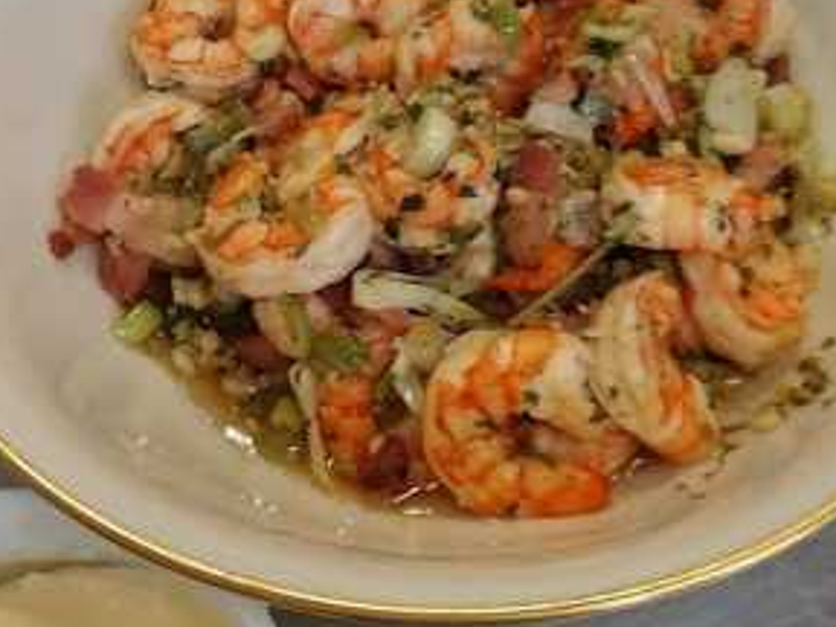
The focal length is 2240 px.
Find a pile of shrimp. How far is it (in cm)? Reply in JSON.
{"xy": [474, 184], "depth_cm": 43.1}
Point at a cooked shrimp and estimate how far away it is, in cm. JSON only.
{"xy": [518, 425], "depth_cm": 41.3}
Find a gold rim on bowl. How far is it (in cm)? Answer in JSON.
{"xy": [460, 611], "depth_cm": 36.2}
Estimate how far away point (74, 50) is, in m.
0.455
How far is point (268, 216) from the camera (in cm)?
42.9
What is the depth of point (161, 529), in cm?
37.1
